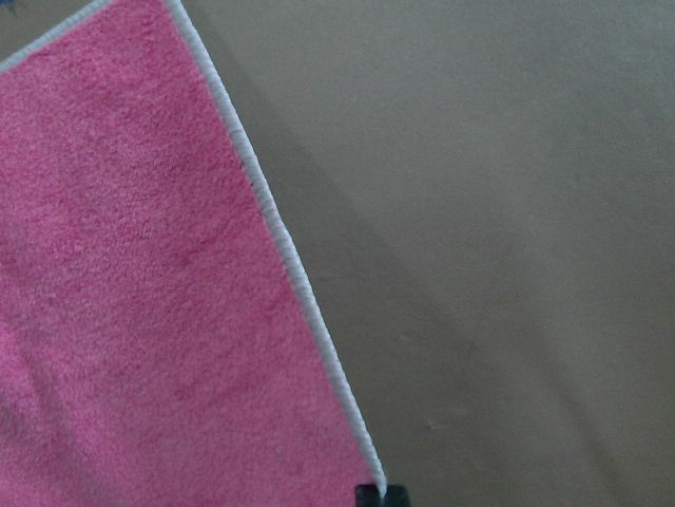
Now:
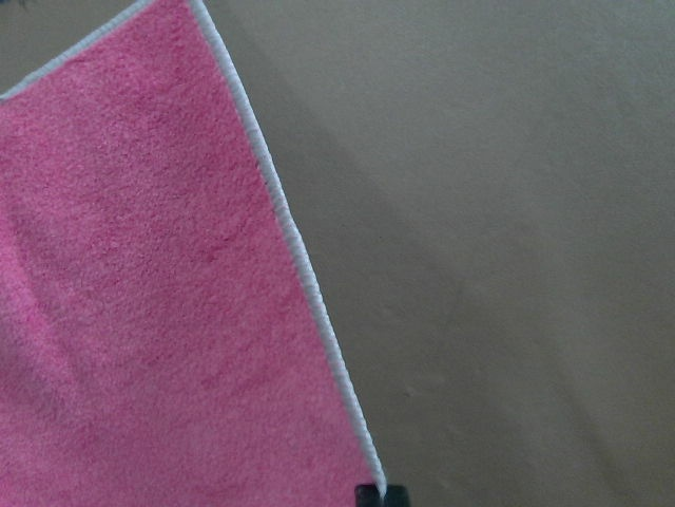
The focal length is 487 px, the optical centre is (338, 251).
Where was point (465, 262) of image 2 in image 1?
[488, 284]
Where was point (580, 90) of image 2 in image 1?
[607, 102]
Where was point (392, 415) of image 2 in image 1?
[412, 450]
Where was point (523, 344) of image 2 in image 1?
[552, 372]
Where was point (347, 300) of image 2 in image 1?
[362, 326]
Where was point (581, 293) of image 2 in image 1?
[612, 316]
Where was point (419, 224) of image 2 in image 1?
[438, 244]
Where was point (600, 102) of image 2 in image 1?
[628, 115]
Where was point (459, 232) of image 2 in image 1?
[481, 253]
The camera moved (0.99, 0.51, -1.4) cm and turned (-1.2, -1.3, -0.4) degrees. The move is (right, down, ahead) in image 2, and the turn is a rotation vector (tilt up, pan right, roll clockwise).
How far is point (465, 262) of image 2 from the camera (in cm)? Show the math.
Match in image 1: (488, 284)
Lens distortion: small
Without the rotation = (488, 284) rotated by (1.2, 1.3, 0.4) degrees = (500, 275)
Disparity in x = 500 − 465 = 35 px
Pixels from centre = 500 − 338 = 162 px
Depth = (focal length × move right − pixels from centre × move ahead) / disparity = (487 × 0.99 − 162 × (-1.4)) / 35 = (482.13 − (-226.8)) / 35 = 708.93 / 35 = 20.3 cm
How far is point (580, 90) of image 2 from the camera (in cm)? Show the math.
Match in image 1: (607, 102)
Lens distortion: small
Without the rotation = (607, 102) rotated by (1.2, 1.3, 0.4) degrees = (625, 91)
Disparity in x = 625 − 580 = 45 px
Pixels from centre = 625 − 338 = 287 px
Depth = (focal length × move right − pixels from centre × move ahead) / disparity = (487 × 0.99 − 287 × (-1.4)) / 45 = (482.13 − (-401.8)) / 45 = 883.93 / 45 = 19.6 cm
